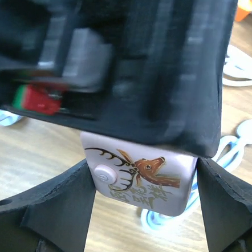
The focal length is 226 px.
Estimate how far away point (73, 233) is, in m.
0.100
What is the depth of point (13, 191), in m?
0.269
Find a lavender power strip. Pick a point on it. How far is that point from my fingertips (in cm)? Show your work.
Where the fingertips would meet: pixel (147, 160), depth ≈ 14.9 cm
Lavender power strip: pixel (137, 178), depth ≈ 11.7 cm
Ahead = object depth − fingertip depth = 11.7 − 14.9 = -3.2 cm
Right of the fingertips ≈ -0.4 cm
Down from the fingertips ≈ 0.5 cm
Straight-line distance = √(ahead² + right² + down²) = √((-3.2)² + (-0.4)² + 0.5²) = 3.3 cm
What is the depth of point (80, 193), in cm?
11.0
